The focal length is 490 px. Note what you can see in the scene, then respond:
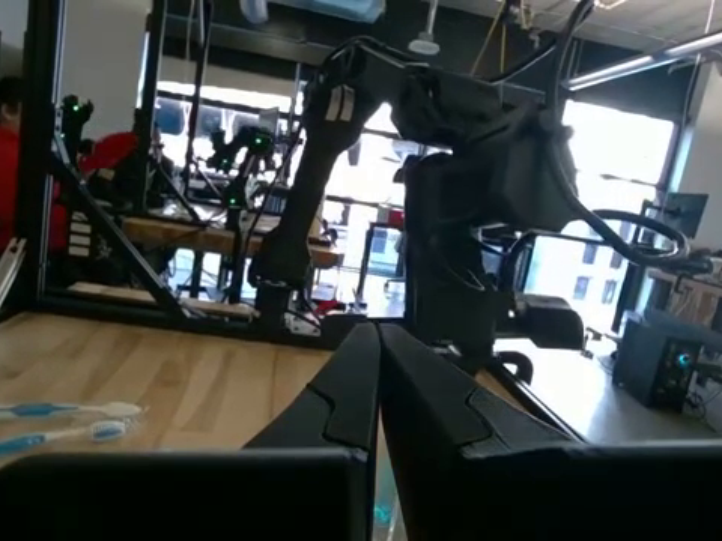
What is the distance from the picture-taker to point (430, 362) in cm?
8.6

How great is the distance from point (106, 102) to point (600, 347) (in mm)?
4075

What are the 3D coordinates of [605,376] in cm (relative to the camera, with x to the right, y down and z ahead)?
(168.0, 73.0, 342.8)

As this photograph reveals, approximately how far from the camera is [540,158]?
0.306m

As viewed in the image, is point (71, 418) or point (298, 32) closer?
point (71, 418)

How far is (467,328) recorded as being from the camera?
34.6cm

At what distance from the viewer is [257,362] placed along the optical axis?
673 mm

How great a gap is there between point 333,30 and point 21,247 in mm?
4086

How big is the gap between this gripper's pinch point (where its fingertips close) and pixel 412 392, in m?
0.031

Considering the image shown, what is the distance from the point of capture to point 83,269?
1662 millimetres

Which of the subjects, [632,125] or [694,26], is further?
[632,125]

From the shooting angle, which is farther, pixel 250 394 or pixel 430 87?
pixel 250 394

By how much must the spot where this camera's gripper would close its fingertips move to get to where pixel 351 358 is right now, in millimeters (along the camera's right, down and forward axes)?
(-8, -2, -24)

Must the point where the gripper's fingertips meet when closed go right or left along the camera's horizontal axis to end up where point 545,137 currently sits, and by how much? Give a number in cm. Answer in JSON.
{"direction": "right", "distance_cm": 10.6}

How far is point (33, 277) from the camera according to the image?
68.0 centimetres

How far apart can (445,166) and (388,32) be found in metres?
4.377

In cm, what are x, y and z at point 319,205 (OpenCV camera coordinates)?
(-5.9, -9.3, 69.4)

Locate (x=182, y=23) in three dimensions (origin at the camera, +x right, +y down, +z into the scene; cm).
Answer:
(-143.7, -199.5, 383.7)

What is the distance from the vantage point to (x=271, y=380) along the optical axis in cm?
62.2

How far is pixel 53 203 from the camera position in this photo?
2.282 feet

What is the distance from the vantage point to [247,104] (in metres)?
4.315

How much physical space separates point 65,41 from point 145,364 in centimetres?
46.6

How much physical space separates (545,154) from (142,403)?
453mm

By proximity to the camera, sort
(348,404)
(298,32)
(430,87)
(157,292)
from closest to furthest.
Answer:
(348,404), (430,87), (157,292), (298,32)

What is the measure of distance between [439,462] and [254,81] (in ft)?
15.244

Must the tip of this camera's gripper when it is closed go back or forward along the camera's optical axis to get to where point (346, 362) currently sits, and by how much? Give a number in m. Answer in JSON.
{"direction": "back", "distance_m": 0.026}

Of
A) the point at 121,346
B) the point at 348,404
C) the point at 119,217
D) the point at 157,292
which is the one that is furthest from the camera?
the point at 119,217
